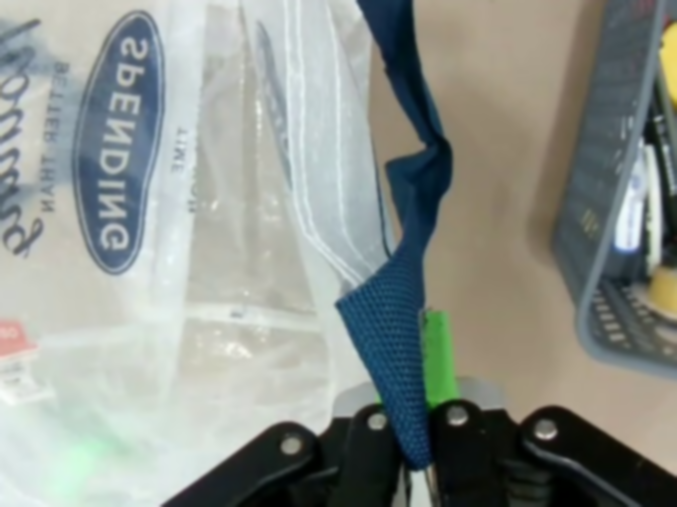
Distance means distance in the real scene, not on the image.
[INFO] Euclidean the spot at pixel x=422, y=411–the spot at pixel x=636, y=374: 32 cm.
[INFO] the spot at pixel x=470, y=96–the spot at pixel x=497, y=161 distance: 5 cm.
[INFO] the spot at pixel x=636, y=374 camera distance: 35 cm.
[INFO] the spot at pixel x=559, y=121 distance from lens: 33 cm.
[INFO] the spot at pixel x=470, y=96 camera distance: 34 cm.
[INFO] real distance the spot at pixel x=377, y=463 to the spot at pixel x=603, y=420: 34 cm.
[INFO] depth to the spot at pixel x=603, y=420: 36 cm.
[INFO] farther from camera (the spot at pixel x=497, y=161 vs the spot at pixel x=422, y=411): The spot at pixel x=497, y=161.
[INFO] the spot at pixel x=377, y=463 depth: 9 cm.
